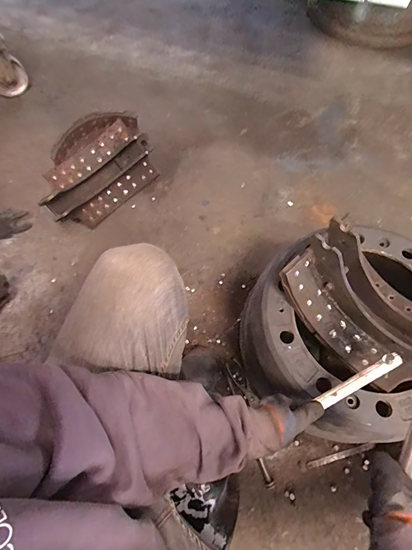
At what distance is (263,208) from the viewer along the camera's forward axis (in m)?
0.993

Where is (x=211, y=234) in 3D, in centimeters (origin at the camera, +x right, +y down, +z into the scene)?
(1.8, -12.9, 97.5)

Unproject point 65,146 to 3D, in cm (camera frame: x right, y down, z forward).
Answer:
(-41.6, -37.8, 90.6)

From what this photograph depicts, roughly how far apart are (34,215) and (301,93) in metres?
1.100

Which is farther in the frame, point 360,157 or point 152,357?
point 360,157

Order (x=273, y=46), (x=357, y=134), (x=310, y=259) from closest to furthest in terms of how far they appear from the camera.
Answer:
(x=310, y=259), (x=357, y=134), (x=273, y=46)

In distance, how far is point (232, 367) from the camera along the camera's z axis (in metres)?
0.801

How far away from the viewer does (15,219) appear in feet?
3.222

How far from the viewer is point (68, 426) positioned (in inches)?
10.78

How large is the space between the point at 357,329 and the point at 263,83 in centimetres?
109.2

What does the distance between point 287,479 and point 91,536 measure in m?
0.601

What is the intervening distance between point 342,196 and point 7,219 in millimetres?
1074

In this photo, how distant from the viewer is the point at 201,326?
85.4cm

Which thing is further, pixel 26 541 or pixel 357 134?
pixel 357 134

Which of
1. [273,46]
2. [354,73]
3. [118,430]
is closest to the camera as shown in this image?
[118,430]

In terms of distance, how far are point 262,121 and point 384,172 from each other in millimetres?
468

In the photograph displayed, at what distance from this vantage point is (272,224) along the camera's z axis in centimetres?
97.8

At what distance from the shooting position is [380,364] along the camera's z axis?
0.507 metres

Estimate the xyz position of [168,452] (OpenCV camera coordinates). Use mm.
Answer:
(-45, 211, 365)

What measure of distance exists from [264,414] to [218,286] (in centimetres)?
49.5

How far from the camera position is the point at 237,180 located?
104.7cm

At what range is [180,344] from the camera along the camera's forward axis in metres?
0.438
